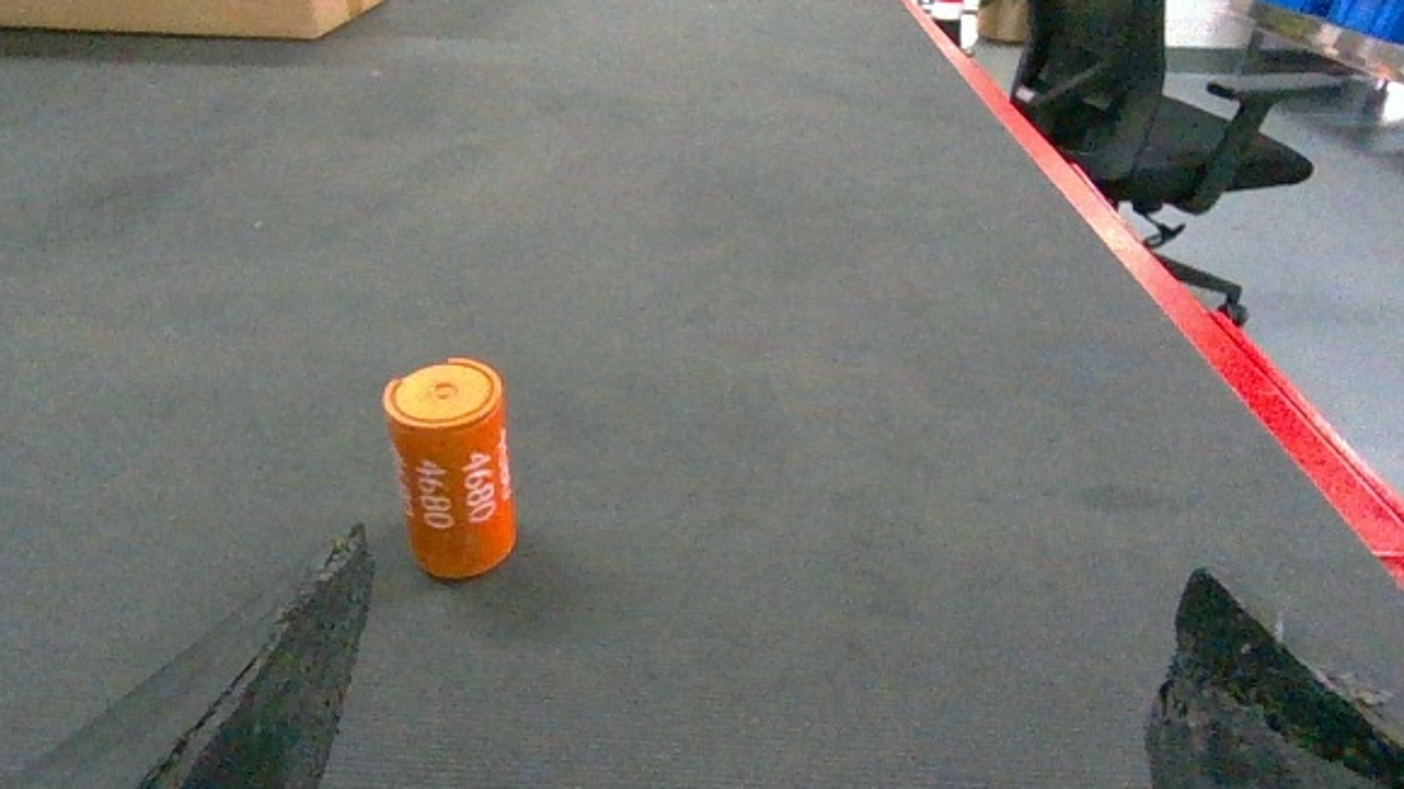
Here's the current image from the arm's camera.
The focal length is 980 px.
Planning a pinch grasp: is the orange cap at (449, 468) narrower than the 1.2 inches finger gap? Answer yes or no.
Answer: No.
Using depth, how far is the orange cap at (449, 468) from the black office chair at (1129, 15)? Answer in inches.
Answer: I get 71.7 inches.
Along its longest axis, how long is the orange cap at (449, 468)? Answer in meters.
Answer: Approximately 0.089 meters.
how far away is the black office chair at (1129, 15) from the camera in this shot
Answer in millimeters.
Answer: Its depth is about 1768 millimeters.
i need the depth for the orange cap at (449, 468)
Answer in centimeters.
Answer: Roughly 36.8 centimeters from the viewpoint.
